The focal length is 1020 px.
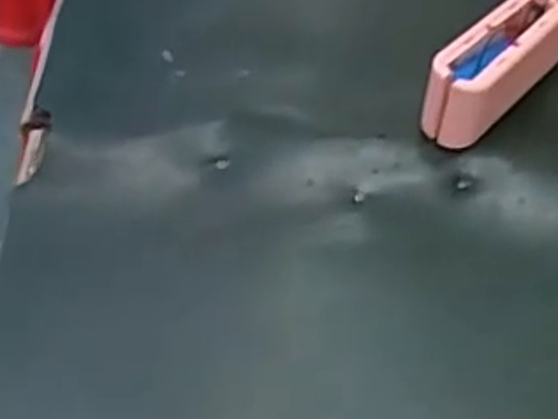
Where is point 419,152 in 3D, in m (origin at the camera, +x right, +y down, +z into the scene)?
(0.061, -0.025, 0.437)

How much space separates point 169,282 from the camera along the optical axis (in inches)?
15.67

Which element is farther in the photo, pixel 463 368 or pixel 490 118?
pixel 490 118

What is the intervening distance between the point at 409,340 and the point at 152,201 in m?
0.12

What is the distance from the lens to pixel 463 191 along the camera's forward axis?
42.7 centimetres

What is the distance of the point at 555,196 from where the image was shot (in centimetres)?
42.8

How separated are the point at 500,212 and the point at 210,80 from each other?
14.5 centimetres

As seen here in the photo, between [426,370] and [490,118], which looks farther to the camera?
[490,118]

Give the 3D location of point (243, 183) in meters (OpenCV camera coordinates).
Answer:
(-0.015, -0.011, 0.425)

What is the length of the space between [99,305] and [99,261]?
0.02 m

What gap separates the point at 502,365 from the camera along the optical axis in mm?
385

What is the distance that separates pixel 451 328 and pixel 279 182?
0.303ft

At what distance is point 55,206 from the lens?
1.337 ft

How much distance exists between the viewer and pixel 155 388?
0.37 m

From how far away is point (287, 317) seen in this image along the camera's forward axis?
389 mm

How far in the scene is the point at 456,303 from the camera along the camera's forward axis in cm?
39.7

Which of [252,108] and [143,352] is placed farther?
[252,108]

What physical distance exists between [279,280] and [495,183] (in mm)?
104

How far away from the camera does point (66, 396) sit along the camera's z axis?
0.37 meters

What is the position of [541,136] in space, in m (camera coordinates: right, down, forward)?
(0.115, -0.032, 0.446)

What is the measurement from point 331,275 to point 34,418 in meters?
0.12
